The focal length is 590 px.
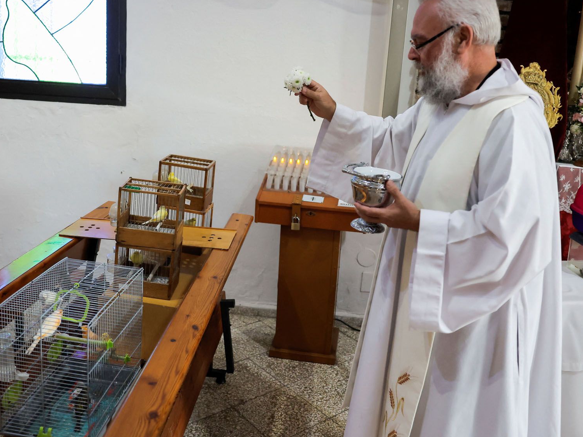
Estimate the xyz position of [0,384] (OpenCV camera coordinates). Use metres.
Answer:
(-0.82, 0.47, 1.70)

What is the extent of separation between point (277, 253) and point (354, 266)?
1.82 ft

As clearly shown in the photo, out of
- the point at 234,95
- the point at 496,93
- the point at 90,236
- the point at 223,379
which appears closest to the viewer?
the point at 496,93

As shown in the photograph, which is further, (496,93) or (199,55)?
(199,55)

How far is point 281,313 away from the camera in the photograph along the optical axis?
362 cm

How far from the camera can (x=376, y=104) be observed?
3.85m

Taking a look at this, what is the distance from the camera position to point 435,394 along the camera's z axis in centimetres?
193

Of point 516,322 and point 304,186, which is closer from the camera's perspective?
point 516,322

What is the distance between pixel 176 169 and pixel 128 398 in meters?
2.24

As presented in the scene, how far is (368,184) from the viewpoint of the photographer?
1.78 meters

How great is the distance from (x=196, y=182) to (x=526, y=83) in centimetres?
202

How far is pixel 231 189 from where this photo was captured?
4121 mm

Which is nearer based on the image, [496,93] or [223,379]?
[496,93]

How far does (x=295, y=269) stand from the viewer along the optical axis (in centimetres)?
354

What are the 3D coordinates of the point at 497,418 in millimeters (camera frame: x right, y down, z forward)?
(659, 640, 1856)

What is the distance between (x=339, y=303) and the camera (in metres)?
4.22

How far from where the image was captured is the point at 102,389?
179 cm

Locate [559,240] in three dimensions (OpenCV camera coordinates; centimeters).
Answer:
(87, 7, 188)

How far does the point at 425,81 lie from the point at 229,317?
2187 mm

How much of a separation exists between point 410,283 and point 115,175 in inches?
116

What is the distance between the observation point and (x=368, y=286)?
415cm

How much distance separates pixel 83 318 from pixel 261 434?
146cm

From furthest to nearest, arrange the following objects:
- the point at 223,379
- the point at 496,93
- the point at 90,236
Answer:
the point at 223,379 → the point at 90,236 → the point at 496,93
